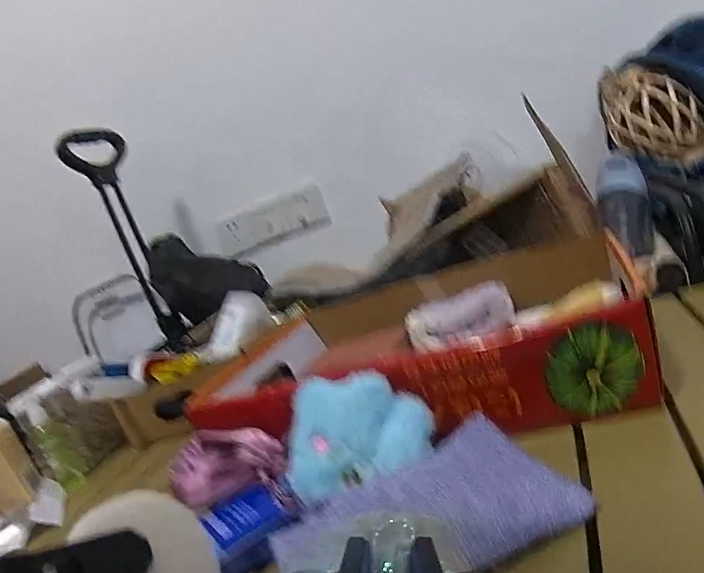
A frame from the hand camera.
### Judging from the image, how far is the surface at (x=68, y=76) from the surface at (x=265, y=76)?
56.4 cm

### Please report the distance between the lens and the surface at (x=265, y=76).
112.2 cm

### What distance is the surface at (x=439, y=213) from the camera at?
75.3 cm

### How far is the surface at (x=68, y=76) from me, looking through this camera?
123.8 cm

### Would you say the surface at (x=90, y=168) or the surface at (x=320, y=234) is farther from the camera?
The surface at (x=320, y=234)

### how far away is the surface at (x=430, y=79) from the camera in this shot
103.2 cm

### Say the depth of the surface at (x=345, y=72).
107.6 cm

